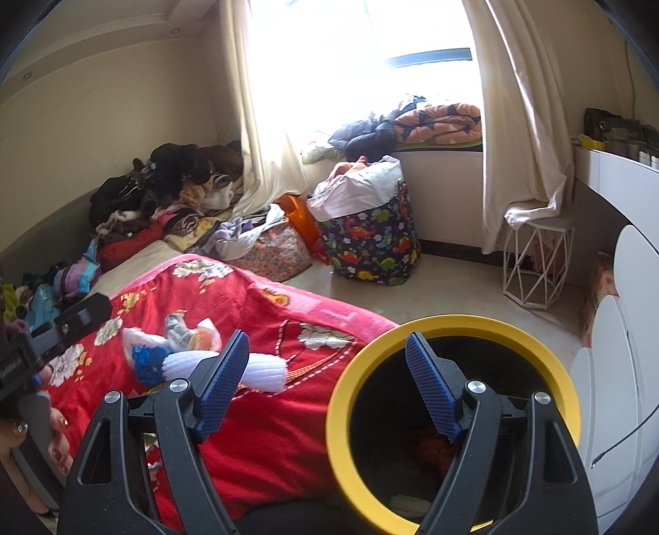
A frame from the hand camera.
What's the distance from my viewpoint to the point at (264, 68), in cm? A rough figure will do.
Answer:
The camera is 142 cm from the point at (264, 68).
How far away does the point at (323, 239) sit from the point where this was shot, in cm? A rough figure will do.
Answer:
Depth: 138 cm.
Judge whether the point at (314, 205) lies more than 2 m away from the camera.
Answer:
Nope
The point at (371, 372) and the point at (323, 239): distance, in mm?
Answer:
Best guess: 1159 mm.
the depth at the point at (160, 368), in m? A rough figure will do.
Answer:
Roughly 0.26 m from the viewpoint.
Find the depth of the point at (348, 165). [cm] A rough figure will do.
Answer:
The point at (348, 165) sits about 120 cm away.
